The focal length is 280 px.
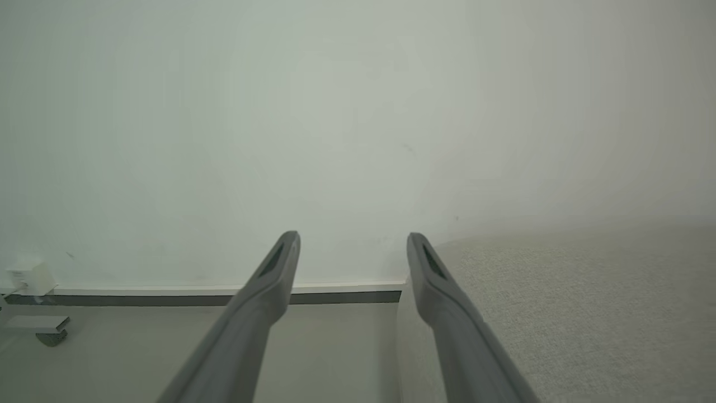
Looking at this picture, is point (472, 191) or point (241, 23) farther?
point (472, 191)

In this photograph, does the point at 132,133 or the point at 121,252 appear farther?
the point at 121,252

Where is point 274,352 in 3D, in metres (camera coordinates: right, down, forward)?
(-0.194, 0.309, 0.653)

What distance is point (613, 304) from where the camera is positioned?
0.25 meters

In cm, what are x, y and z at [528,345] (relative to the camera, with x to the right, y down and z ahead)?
(15.8, 11.0, 24.1)

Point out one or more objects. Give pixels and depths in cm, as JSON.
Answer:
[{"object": "seat", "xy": [587, 301], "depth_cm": 26.1}]

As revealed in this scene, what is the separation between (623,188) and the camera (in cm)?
60.3

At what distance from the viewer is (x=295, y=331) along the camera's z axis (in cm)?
70.8

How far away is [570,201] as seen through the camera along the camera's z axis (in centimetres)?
62.5

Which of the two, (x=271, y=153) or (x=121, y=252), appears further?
(x=121, y=252)

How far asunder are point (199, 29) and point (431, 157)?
1.674 feet

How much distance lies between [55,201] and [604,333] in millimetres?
1072

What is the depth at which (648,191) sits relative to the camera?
604 mm

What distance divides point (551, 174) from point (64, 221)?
1.20 metres

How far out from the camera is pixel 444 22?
0.47m

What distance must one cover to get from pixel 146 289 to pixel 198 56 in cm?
64.4

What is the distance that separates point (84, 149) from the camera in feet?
1.94

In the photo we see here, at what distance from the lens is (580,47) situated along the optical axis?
0.48 m
